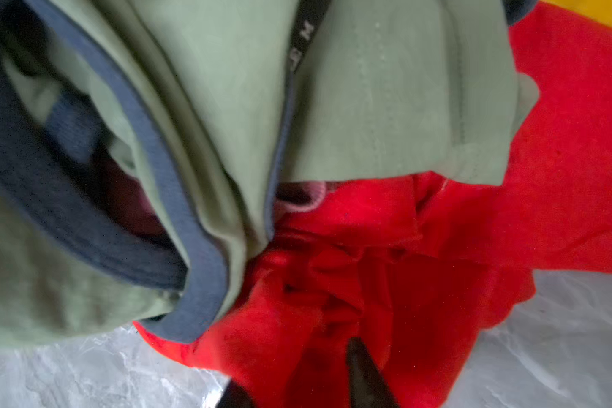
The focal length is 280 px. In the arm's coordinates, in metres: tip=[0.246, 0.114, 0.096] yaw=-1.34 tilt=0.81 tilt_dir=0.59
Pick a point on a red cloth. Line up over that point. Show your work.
Red cloth: at (572, 213)
Going straight down, the gripper lands at: (299, 354)
Error right in the picture ≈ 0.109 m
Error up in the picture ≈ 0.049 m
Picture right, in the arm's axes = (cos(yaw), sin(yaw)) = (cos(-1.34), sin(-1.34)) = (0.229, -0.973)
Picture up, in the arm's axes = (-sin(yaw), cos(yaw)) = (0.973, 0.229)
Move = error right × picture right + error up × picture up = 0.109 × (0.229, -0.973) + 0.049 × (0.973, 0.229) = (0.073, -0.095) m
Goal = tip + move = (0.246, 0.114) + (0.073, -0.095) = (0.319, 0.019) m
Distance to move = √(0.073² + (-0.095)²) = 0.120 m
Lined up already (within 0.02 m)? 0.120 ≥ 0.02, so no
